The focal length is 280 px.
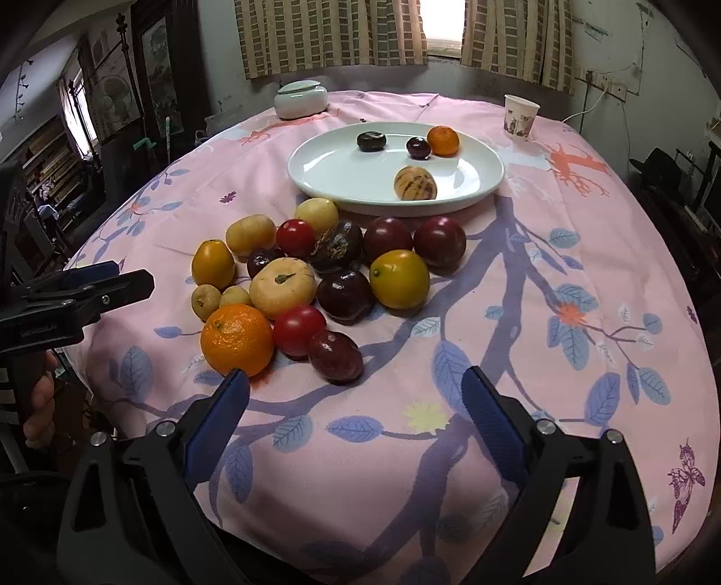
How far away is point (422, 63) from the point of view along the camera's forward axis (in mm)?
843

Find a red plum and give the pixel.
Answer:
(336,355)

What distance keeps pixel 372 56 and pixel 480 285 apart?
1135 mm

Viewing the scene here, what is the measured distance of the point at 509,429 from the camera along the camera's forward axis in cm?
7.0

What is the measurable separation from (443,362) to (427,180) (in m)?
0.17

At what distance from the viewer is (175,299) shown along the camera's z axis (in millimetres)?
211

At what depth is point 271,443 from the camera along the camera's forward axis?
0.12 meters

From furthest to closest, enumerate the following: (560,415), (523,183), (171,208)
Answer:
(171,208), (523,183), (560,415)

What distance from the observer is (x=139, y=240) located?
28.6 centimetres

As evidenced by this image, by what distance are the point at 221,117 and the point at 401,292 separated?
1.28 m

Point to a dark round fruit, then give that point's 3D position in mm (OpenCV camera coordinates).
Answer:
(371, 141), at (20, -213, 344)

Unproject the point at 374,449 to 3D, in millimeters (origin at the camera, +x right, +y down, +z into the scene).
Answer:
(8, 73, 116)

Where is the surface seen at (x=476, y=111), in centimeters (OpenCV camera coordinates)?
(29.0, -44.3, 51.9)

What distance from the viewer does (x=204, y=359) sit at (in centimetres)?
16.0

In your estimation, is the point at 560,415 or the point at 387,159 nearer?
the point at 560,415

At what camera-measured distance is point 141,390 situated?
0.14 metres

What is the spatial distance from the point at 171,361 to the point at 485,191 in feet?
0.96

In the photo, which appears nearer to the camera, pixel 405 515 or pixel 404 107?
pixel 405 515

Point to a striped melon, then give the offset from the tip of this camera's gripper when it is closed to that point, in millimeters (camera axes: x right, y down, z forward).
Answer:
(415, 182), offset (52, -138, 105)

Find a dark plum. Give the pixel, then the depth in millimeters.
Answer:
(418, 147), 319 millimeters

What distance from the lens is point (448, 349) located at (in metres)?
0.17

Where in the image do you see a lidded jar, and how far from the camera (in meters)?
[301,100], 0.529 meters

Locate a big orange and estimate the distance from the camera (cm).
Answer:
(236, 338), 14.3 cm
